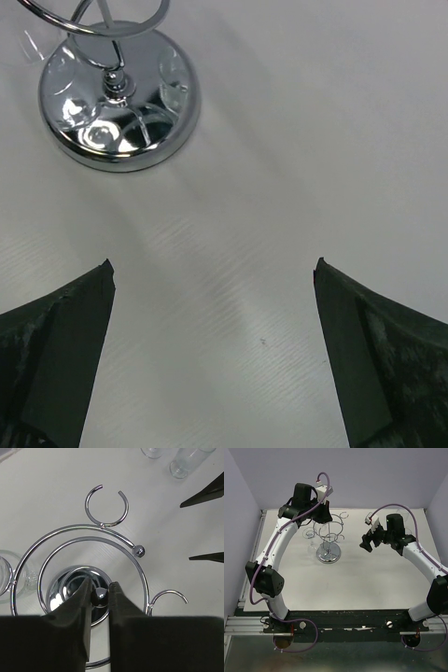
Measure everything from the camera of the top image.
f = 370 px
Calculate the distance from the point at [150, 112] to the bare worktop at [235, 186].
10.3 cm
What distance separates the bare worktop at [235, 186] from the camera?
34.2 cm
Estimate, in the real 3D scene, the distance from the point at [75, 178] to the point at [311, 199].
21.8 cm
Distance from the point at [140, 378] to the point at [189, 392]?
4.3 cm
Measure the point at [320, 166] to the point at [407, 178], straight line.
8.7 cm
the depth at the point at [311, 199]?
34.4 cm
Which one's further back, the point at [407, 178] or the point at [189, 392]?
The point at [407, 178]
